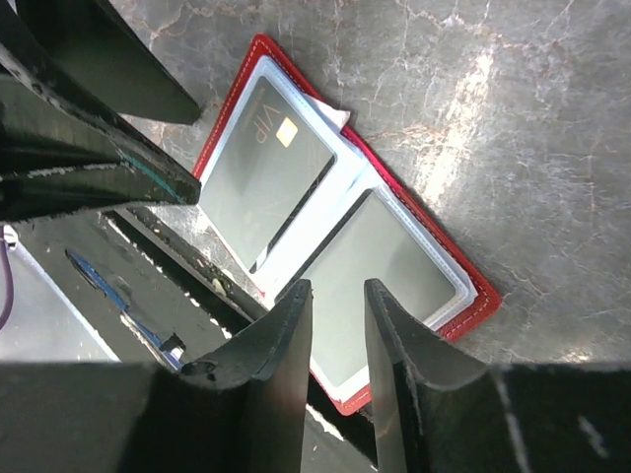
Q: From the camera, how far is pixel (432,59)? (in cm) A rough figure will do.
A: approx. 15 cm
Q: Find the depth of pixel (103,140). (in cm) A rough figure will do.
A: approx. 16 cm
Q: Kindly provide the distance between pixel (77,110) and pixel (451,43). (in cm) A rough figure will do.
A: approx. 13 cm
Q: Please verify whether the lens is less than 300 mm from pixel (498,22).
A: yes
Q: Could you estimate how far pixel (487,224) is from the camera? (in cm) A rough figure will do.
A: approx. 15 cm
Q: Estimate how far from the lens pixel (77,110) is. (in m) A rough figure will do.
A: approx. 0.15 m
